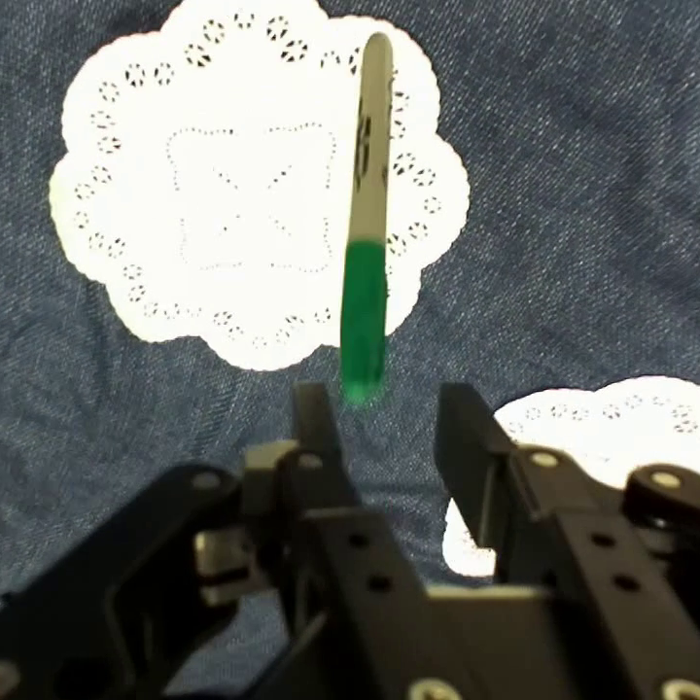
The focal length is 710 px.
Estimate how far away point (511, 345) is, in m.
0.48
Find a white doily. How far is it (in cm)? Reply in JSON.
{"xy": [246, 194], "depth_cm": 43.9}
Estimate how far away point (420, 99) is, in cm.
39.3
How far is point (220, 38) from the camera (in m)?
0.39
